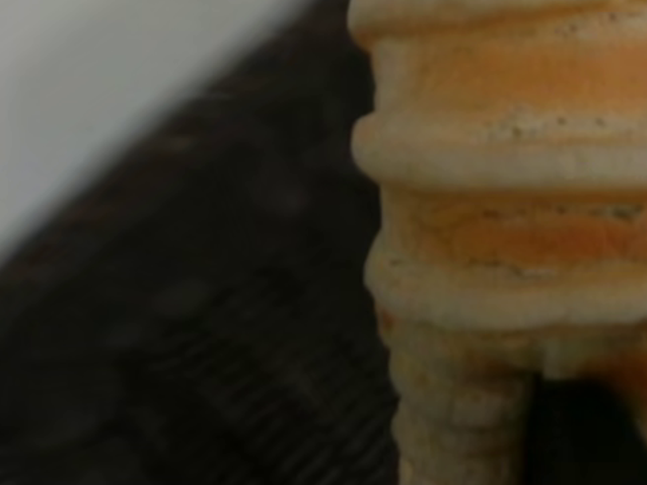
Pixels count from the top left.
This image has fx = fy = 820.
Query: When you look at this picture and think about how far things are from the camera, which would you say is nearer, the point at <564, 480> or the point at <117, 181>?
Result: the point at <564, 480>
Query: Straight-line distance, the point at <198, 228> to the point at <253, 146>? (in centimetres)
Result: 3.4 centimetres
Query: Checking: how far is the point at <161, 146> from my camera right now? (in centimetres)
Result: 27.7 centimetres
Query: Depth reading at the point at <198, 228>? (in centimetres)
Result: 27.7 centimetres
Query: From the camera, how far is the point at <332, 249>? (in centimetres)
Result: 27.6 centimetres
